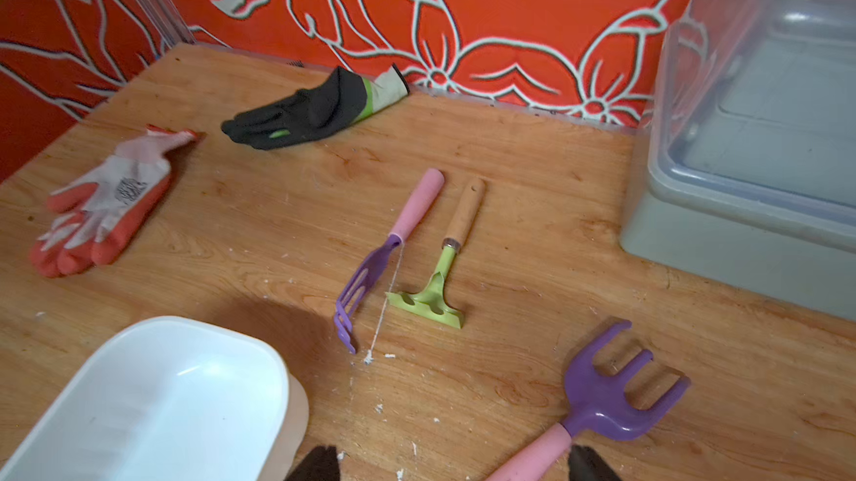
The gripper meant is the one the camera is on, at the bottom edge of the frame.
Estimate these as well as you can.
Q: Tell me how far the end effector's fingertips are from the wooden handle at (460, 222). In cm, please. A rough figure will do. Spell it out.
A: Twenty-eight centimetres.
